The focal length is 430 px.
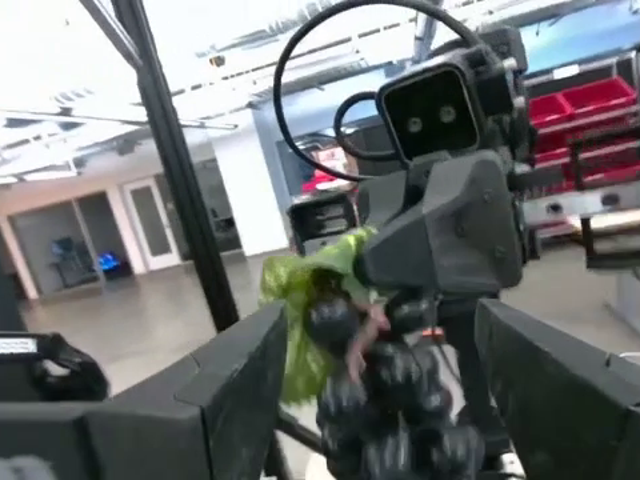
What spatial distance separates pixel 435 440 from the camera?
12.9 cm

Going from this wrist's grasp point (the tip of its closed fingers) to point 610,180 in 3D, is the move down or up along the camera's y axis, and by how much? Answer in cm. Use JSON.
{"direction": "up", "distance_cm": 4.3}

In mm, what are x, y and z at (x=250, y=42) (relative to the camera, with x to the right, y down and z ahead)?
(-748, -2129, 4658)

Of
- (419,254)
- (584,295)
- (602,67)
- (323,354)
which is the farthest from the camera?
(602,67)

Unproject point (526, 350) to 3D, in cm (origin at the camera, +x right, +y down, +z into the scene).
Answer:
(3.9, 2.1, 7.9)

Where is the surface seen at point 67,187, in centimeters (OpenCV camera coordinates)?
(-316.1, -66.0, 550.3)

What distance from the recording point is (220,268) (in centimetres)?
70.0

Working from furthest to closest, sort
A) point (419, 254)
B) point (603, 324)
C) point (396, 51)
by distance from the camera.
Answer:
point (396, 51) > point (603, 324) > point (419, 254)

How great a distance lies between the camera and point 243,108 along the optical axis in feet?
18.903

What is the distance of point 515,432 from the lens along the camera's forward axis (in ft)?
0.275

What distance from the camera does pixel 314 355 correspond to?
5.53 inches

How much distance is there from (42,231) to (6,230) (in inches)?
14.52

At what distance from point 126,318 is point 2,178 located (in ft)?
7.042

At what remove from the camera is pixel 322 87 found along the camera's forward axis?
18.271ft

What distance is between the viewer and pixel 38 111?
166.03 inches

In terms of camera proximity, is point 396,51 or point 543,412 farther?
point 396,51

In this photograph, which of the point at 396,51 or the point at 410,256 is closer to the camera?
the point at 410,256

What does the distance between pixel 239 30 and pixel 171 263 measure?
3.038m

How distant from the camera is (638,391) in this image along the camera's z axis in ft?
0.190

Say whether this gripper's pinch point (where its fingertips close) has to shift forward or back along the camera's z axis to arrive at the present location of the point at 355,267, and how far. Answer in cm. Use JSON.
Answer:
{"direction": "forward", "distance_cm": 3.7}

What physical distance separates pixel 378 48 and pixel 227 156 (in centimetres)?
237.9

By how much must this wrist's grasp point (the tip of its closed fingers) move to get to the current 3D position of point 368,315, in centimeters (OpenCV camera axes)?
(0.1, 0.6, 3.3)

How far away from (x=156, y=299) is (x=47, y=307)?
4.753 feet

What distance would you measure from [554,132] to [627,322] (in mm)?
2278

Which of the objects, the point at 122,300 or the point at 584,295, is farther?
the point at 122,300

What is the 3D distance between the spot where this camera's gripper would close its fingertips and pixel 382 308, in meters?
0.042

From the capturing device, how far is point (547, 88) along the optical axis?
4347 mm
